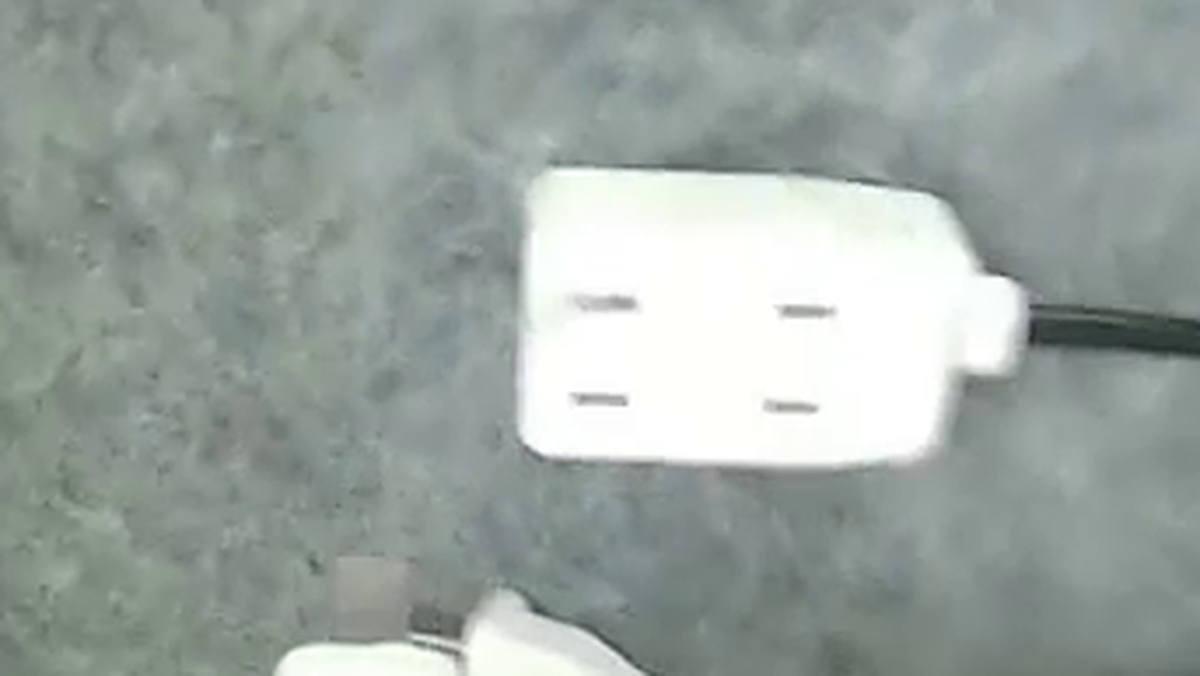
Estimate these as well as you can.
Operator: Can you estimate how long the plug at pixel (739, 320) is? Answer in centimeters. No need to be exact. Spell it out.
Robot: Six centimetres.
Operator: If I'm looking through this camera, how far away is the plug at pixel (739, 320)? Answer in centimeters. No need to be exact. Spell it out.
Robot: Eighteen centimetres.
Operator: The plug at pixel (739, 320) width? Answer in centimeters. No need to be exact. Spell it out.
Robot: Three centimetres.
